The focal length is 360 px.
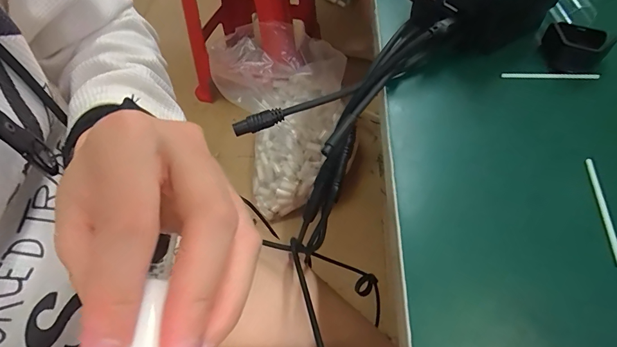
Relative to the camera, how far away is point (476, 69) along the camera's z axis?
23.9cm

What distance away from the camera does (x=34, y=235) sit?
0.786ft

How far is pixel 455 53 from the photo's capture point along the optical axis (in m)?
0.24

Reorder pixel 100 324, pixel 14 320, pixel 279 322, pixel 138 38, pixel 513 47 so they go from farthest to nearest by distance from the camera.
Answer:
1. pixel 279 322
2. pixel 138 38
3. pixel 513 47
4. pixel 14 320
5. pixel 100 324

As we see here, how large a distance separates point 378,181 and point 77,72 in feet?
2.91

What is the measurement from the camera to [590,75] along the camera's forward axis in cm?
23.2

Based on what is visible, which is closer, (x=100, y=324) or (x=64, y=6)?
(x=100, y=324)

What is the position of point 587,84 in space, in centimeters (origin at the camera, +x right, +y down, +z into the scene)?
(18.0, -5.7, 23.4)

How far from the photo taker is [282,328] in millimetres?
331

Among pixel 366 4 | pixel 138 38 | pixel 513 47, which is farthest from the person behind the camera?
pixel 366 4

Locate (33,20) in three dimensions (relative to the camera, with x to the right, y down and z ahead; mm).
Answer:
(-170, -95, 224)

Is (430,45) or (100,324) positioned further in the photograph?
(430,45)

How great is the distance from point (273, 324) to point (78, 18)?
289 millimetres

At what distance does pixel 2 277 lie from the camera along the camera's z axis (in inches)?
8.84

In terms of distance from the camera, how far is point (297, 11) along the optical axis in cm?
126.8

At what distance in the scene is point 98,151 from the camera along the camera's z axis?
0.12 metres

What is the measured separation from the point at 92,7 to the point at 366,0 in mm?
809

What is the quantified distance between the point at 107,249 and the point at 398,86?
198 millimetres

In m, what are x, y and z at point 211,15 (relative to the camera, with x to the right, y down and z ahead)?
(-0.355, -0.578, 1.330)

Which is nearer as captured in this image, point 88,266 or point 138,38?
point 88,266

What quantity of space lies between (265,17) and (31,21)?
0.80 meters

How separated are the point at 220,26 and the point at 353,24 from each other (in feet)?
1.73

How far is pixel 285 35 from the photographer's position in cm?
96.9
